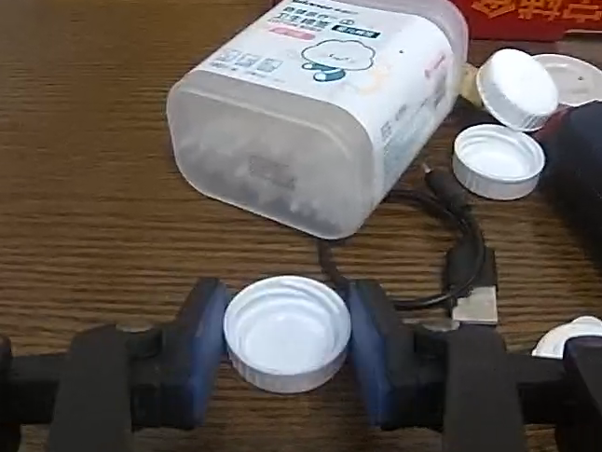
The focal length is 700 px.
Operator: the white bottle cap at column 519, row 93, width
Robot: about 1.1 inches
